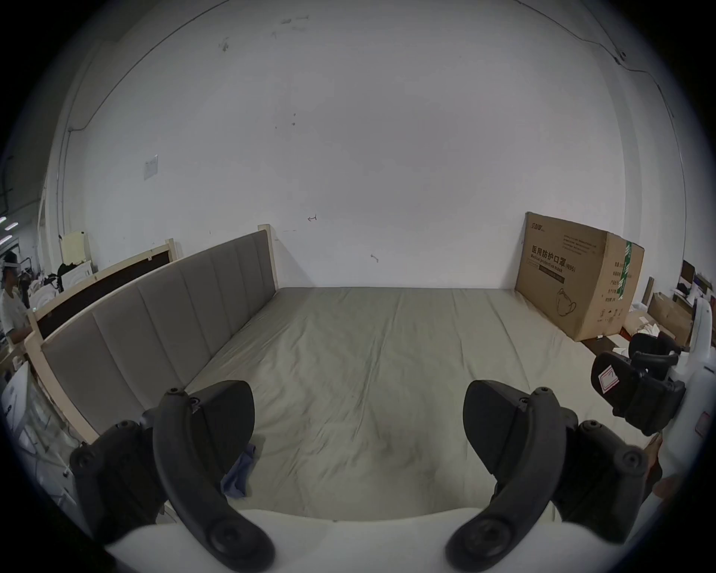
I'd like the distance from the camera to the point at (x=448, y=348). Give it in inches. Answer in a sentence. In this image, the depth of the point at (x=448, y=348) is roughly 26.0 in.
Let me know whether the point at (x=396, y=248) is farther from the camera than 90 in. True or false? False
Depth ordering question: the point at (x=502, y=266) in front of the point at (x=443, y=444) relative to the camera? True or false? False
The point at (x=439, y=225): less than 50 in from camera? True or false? True
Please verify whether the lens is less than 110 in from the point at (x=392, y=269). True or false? True
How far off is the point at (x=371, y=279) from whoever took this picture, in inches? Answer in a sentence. The range from the camera to the point at (x=371, y=279) is 46.7 in.
